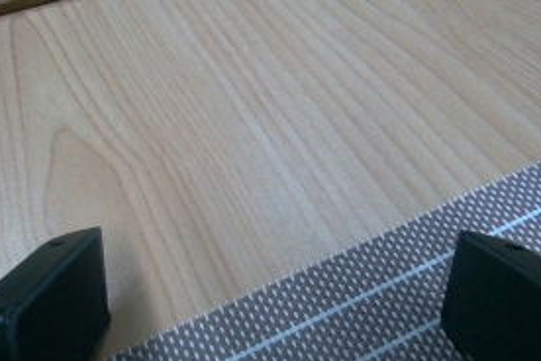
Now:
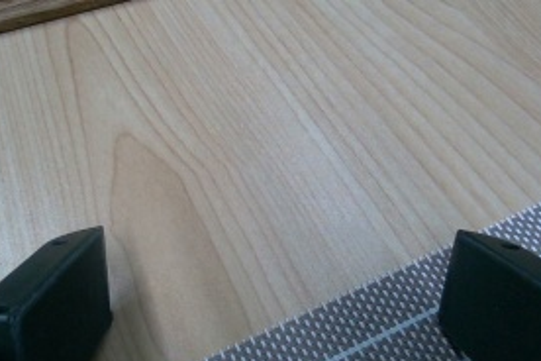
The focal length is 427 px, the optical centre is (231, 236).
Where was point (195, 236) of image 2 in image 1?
[126, 228]
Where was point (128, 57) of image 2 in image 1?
[71, 52]
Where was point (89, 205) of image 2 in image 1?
[23, 199]
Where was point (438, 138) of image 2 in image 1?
[375, 128]
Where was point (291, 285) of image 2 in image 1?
[218, 275]
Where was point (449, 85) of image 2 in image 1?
[390, 75]
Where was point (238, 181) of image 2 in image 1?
[172, 173]
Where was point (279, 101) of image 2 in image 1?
[219, 93]
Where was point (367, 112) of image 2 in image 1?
[306, 103]
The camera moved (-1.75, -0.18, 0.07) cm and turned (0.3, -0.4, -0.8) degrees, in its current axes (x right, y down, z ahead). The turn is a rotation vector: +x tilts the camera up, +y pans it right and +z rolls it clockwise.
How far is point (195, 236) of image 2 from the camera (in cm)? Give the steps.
Match in image 1: (126, 228)
Lens distortion: small
With the camera's turn undone = (126, 228) rotated by (-0.3, 0.4, 0.8) degrees = (129, 229)
Shift in x = 129 - 195 = -66 px
Pixels from centre = 129 - 231 = -102 px
Depth = (focal length * move right - pixels from centre * move ahead) / shift = (427 * (-1.75) - (-102) * 0.07) / (-66) = (-747.25 - (-7.14)) / (-66) = -740.11 / (-66) = 11.2 cm
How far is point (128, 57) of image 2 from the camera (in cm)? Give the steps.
Match in image 1: (71, 52)
Lens distortion: small
With the camera's turn undone = (71, 52) rotated by (-0.3, 0.4, 0.8) degrees = (77, 53)
Shift in x = 77 - 128 = -51 px
Pixels from centre = 77 - 231 = -154 px
Depth = (focal length * move right - pixels from centre * move ahead) / shift = (427 * (-1.75) - (-154) * 0.07) / (-51) = (-747.25 - (-10.78)) / (-51) = -736.47 / (-51) = 14.4 cm
